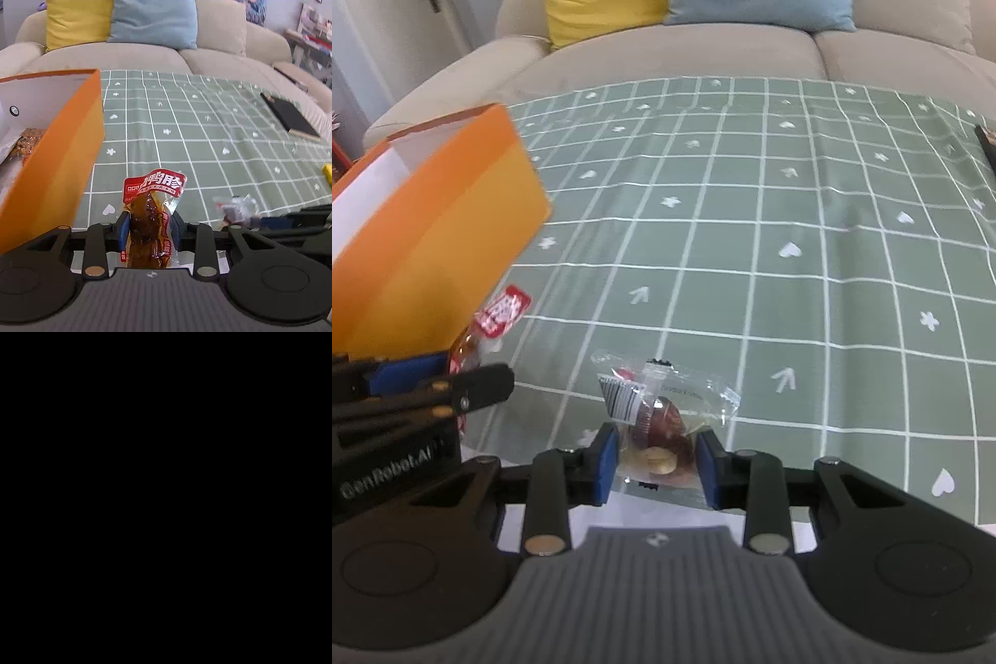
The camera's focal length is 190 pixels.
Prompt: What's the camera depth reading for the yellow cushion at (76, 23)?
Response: Roughly 0.699 m.

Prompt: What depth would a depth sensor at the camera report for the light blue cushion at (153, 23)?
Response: Roughly 0.727 m.

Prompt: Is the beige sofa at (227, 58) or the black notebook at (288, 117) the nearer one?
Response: The black notebook.

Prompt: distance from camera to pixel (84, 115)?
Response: Roughly 0.182 m.

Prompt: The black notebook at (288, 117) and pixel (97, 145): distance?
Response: Roughly 0.502 m.

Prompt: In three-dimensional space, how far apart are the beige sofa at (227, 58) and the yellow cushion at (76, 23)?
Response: Roughly 0.782 m.

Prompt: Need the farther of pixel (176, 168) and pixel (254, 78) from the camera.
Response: Pixel (254, 78).

